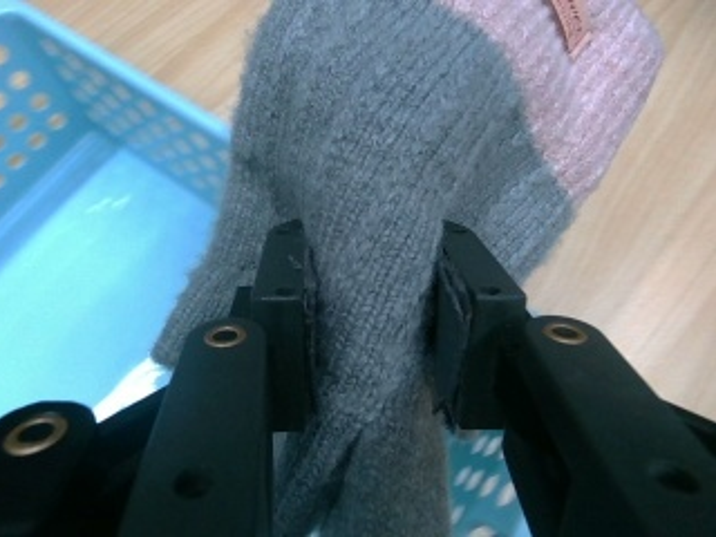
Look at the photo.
Could you estimate how far point column 16, row 204 is from the camera?
about 260 millimetres
Find how much deeper point column 576, row 81 is than the knitted glove near column 399, row 168 in this image.
about 23 millimetres
What's the depth to point column 14, row 101?
about 232 millimetres
Estimate the camera's range to point column 135, row 318.
about 242 millimetres
Nearer to camera: point column 529, row 441, or point column 356, row 119?
point column 529, row 441
If I drew a straight line from the knitted glove near column 399, row 168 to point column 356, row 119, how long would it be?
about 13 millimetres
Compute the depth of point column 462, row 265 in camera coordinates.
about 89 millimetres
